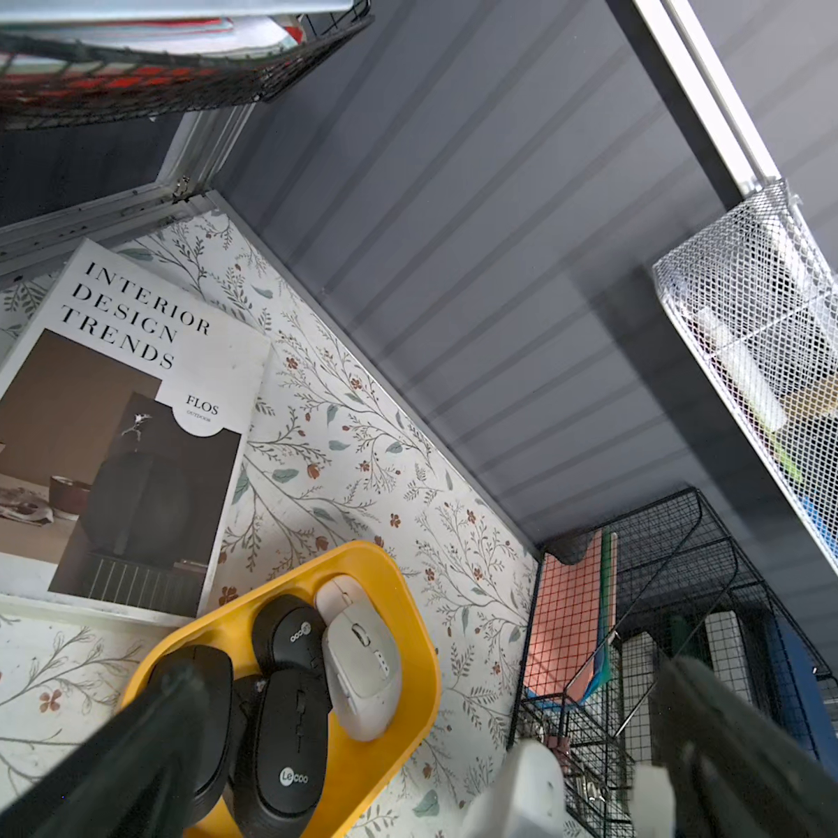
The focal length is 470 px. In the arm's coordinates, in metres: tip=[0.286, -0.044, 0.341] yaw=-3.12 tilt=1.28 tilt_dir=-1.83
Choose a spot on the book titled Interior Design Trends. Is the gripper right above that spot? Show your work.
Book titled Interior Design Trends: pixel (85, 435)
Where the gripper would land: (53, 791)
Offset right in the picture ≈ -0.073 m (measured parallel to the ground, though from here the point appears right of the landing spot)
Offset up in the picture ≈ 0.189 m
Picture right, in the arm's axes = (cos(yaw), sin(yaw)) = (cos(-3.12), sin(-3.12)) = (-1.000, -0.022)
Picture up, in the arm's axes = (-sin(yaw), cos(yaw)) = (0.022, -1.000)
Move = offset right * picture right + offset up * picture up = -0.073 * (-1.000, -0.022) + 0.189 * (0.022, -1.000) = (0.077, -0.187) m
New position = tip + move = (0.286, -0.044) + (0.077, -0.187) = (0.363, -0.231) m
Distance to move = sqrt(0.077^2 + (-0.187)^2) = 0.202 m
Lined up (within 0.02 m)? 0.202 >= 0.02, so no
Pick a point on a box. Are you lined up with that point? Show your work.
Box: pixel (415, 616)
Where the gripper would land: (53, 791)
Offset right in the picture ≈ 0.229 m
Offset up in the picture ≈ 0.131 m
Picture right, in the arm's axes = (cos(yaw), sin(yaw)) = (cos(-3.12), sin(-3.12)) = (-1.000, -0.022)
Picture up, in the arm's axes = (-sin(yaw), cos(yaw)) = (0.022, -1.000)
Move = offset right * picture right + offset up * picture up = 0.229 * (-1.000, -0.022) + 0.131 * (0.022, -1.000) = (-0.226, -0.136) m
New position = tip + move = (0.286, -0.044) + (-0.226, -0.136) = (0.060, -0.180) m
Distance to move = sqrt((-0.226)^2 + (-0.136)^2) = 0.264 m
Lined up (within 0.02 m)? 0.264 >= 0.02, so no
